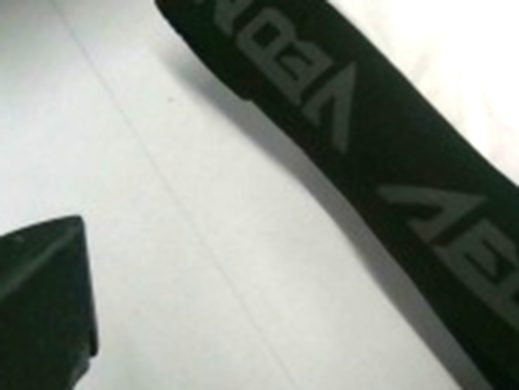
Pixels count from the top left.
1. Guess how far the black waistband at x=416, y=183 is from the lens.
147 millimetres.
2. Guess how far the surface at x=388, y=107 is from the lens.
157 millimetres.
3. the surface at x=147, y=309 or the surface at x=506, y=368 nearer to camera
The surface at x=506, y=368.
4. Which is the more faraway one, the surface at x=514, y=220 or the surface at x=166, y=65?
The surface at x=166, y=65.
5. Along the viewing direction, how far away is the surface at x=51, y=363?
80 millimetres.
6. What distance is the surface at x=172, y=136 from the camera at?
201 millimetres.
